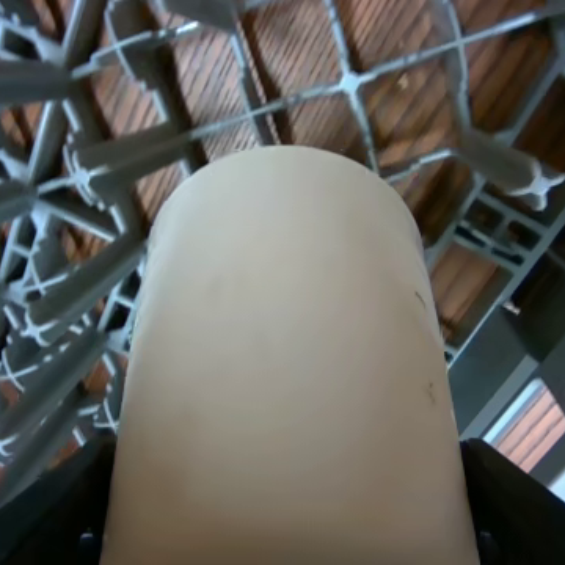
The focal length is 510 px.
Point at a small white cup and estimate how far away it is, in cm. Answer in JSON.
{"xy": [283, 361], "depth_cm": 7.7}
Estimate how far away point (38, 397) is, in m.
0.203
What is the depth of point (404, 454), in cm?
7.4
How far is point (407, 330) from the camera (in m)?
0.088
